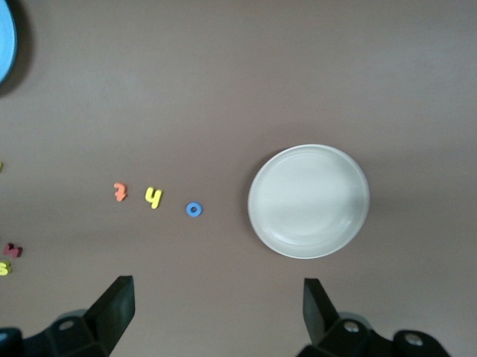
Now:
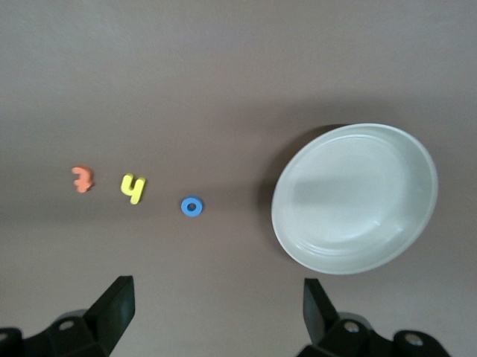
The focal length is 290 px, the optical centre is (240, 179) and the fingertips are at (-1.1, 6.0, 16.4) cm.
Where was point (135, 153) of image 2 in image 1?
[155, 172]
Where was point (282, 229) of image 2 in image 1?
[259, 226]
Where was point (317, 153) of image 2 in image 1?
[278, 167]
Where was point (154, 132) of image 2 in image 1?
[168, 157]
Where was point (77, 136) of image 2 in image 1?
[118, 163]
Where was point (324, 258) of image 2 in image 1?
[295, 247]
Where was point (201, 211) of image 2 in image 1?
[200, 212]
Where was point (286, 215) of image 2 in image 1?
[261, 214]
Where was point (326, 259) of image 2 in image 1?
[296, 248]
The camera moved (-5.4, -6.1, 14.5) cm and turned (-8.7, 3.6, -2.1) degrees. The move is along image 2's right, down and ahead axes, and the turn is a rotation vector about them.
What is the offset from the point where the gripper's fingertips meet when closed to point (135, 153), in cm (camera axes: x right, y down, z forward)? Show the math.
Same point in image 1: (155, 172)
Lens distortion: small
With the camera's turn undone = (155, 172) rotated by (8.7, -3.6, 2.1) degrees = (134, 123)
Shift in y = 123 − 153 = -30 px
Pixels from centre = 123 − 179 = -56 px
Depth = (focal length × move down − pixels from centre × move ahead) ÷ shift = (290 × (-6.1) − (-56) × 14.5) ÷ (-30) = (-1769 − (-812)) ÷ (-30) = -957 ÷ (-30) = 31.9 cm
Right of the camera = (x − centre x) × depth ÷ focal length = (135 − 240) × 31.9 ÷ 290 = -11.6 cm
Down from the camera = (y − centre y) × depth ÷ focal length = (153 − 179) × 31.9 ÷ 290 = -2.9 cm
Offset = (right, down, depth) − fingertips = (-11.6, -2.9, 31.9) − (-1.1, 6.0, 16.4) = (-10.5, -8.9, 15.5) cm
If I closed now, would that point be between the fingertips? no
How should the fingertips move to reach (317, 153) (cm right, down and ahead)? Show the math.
Same point in image 1: (278, 167)
Lens distortion: small
With the camera's turn undone = (278, 167) rotated by (8.7, -3.6, 2.1) degrees = (261, 124)
Shift in x = 261 − 317 = -56 px
Pixels from centre = 261 − 240 = 21 px
Depth = (focal length × move right − pixels from centre × move ahead) ÷ shift = (290 × (-5.4) − 21 × 14.5) ÷ (-56) = (-1566 − 304.5) ÷ (-56) = -1870.5 ÷ (-56) = 33.4 cm
Right of the camera = (x − centre x) × depth ÷ focal length = (317 − 240) × 33.4 ÷ 290 = 8.9 cm
Down from the camera = (y − centre y) × depth ÷ focal length = (153 − 179) × 33.4 ÷ 290 = -3.0 cm
Offset = (right, down, depth) − fingertips = (8.9, -3.0, 33.4) − (-1.1, 6.0, 16.4) = (10.0, -9.0, 17.0) cm
If I closed now, would that point be between the fingertips? no
